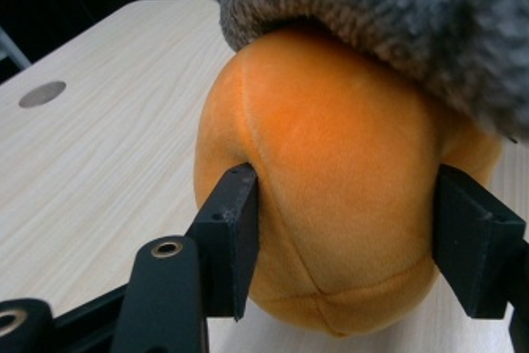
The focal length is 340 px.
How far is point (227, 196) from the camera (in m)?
0.08
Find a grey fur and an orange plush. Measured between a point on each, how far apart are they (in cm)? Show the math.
Grey fur: at (487, 35), depth ≈ 8.1 cm
Orange plush: at (342, 136), depth ≈ 8.3 cm
Gap across the image ≈ 4.2 cm
Depth gap = 8.3 - 8.1 = 0.2 cm
Distance = sqrt(gap across the image^2 + depth gap^2) = sqrt(4.2^2 + 0.2^2) = 4.2 cm
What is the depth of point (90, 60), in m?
0.42
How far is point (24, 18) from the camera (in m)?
1.63
